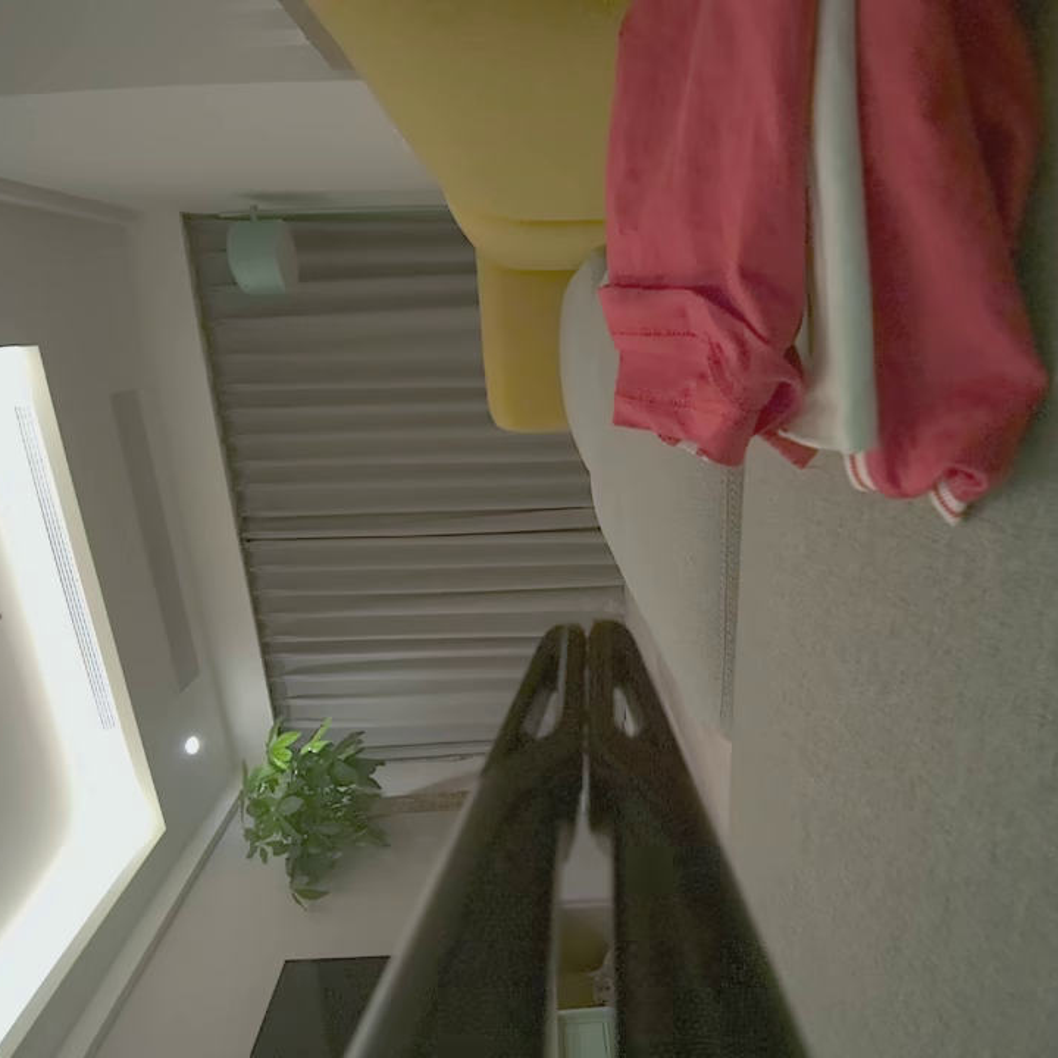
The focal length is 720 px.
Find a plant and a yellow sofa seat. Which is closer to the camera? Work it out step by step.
Plant: at (307, 795), depth ≈ 329.9 cm
Yellow sofa seat: at (484, 71), depth ≈ 56.4 cm
Depths: 56.4 < 329.9
Answer: yellow sofa seat
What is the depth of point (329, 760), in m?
3.403
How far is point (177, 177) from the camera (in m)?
2.462
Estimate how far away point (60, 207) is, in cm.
264.7
